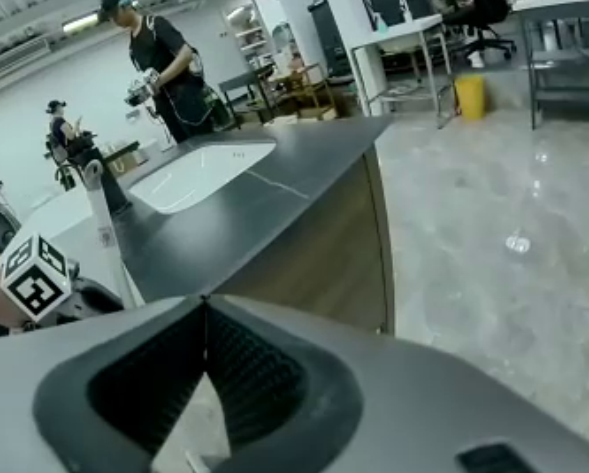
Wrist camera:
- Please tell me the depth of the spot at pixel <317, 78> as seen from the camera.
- 2520 millimeters or so.
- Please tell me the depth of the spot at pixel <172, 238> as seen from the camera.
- 345 millimeters or so.
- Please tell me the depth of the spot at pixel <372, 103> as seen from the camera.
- 2373 millimeters or so.
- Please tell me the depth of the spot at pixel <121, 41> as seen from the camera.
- 2630 millimeters or so.
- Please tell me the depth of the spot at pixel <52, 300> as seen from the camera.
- 246 millimeters or so.
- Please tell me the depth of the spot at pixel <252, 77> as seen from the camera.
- 2708 millimeters or so.
